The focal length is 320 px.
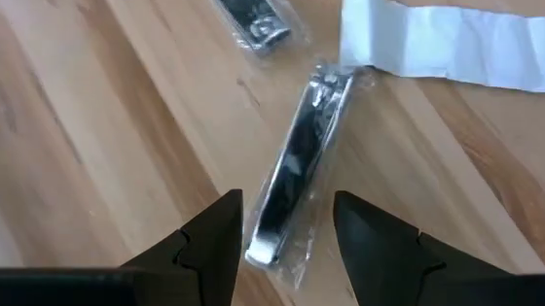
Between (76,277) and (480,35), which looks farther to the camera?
(480,35)

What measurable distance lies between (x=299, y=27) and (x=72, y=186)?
115 millimetres

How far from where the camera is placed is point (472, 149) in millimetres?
118

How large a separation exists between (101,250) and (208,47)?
9.5cm

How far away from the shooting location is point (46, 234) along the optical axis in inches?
5.07

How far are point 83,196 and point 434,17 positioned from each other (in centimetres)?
15.7

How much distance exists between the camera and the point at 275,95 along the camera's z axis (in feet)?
0.413

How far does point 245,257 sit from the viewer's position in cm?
12.0

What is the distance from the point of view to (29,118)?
13.4cm

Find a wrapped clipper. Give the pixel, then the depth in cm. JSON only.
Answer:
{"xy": [299, 162], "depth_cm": 11.5}

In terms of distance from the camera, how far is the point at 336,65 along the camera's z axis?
0.125m

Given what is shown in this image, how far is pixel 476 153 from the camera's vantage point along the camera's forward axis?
0.118 meters

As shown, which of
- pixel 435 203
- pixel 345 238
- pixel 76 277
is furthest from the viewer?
pixel 435 203

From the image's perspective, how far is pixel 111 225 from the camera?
127mm

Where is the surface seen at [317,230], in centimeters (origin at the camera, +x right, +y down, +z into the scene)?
(1.7, 3.0, 12.0)

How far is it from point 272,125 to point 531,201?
0.321 feet

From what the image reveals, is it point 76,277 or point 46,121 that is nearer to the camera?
point 76,277

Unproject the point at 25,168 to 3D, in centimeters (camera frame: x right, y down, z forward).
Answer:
(-10.7, 0.7, 13.2)
